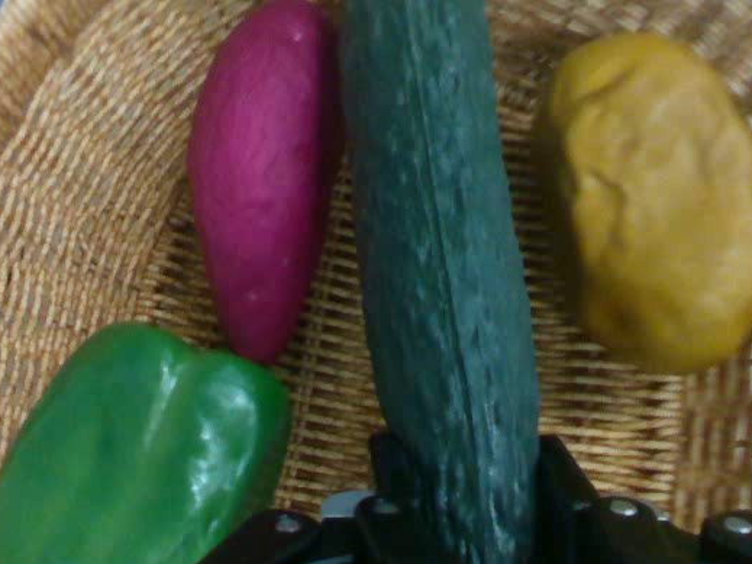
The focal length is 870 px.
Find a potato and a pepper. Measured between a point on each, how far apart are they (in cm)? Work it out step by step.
Potato: at (265, 142), depth ≈ 23.9 cm
Pepper: at (149, 448), depth ≈ 24.0 cm
Difference across the image ≈ 8.9 cm
Depth difference = 24.0 − 23.9 = 0.1 cm
Straight-line distance = √(difference across the image² + depth difference²) = √(8.9² + 0.1²) = 8.9 cm
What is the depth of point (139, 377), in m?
0.25
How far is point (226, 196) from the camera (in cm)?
24.1
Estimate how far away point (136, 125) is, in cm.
27.9
